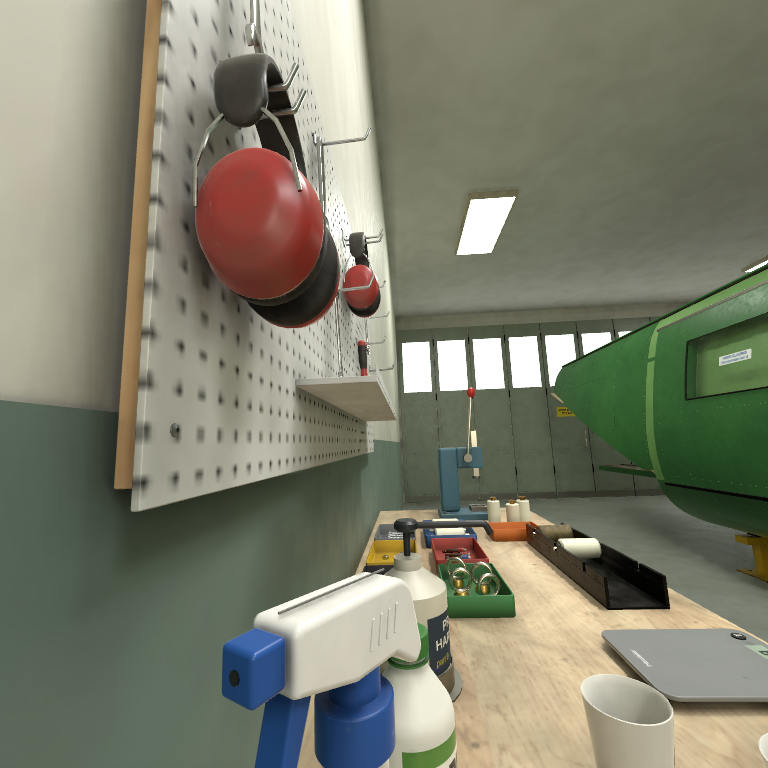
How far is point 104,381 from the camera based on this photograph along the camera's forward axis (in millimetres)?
204

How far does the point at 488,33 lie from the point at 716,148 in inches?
111.43

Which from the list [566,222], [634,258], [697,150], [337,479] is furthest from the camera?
[634,258]

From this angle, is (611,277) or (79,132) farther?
(611,277)

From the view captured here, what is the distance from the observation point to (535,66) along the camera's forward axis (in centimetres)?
292.3

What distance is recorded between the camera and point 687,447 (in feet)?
10.571

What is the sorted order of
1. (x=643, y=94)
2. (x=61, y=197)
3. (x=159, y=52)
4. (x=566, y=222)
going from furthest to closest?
1. (x=566, y=222)
2. (x=643, y=94)
3. (x=159, y=52)
4. (x=61, y=197)

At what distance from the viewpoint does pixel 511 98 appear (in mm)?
3190

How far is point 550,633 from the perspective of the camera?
0.656 m

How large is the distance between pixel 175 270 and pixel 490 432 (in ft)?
27.171

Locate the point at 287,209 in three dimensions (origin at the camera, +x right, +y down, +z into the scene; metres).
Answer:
(-0.057, -0.103, 0.228)

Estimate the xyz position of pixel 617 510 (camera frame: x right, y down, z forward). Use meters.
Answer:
(3.851, 2.086, 6.383)

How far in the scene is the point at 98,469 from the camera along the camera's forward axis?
193 mm

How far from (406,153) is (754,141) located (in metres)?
3.389

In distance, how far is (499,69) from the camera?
9.632 feet

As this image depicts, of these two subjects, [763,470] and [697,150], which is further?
[697,150]

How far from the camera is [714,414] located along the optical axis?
2938 mm

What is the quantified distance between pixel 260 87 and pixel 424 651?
0.425m

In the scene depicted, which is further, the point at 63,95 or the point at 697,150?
the point at 697,150

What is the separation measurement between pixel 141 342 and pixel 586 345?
30.288ft

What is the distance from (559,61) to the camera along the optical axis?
2891 millimetres

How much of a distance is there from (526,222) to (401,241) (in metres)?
1.651

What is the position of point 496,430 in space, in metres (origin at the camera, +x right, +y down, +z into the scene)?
(2.352, 0.972, 8.092)
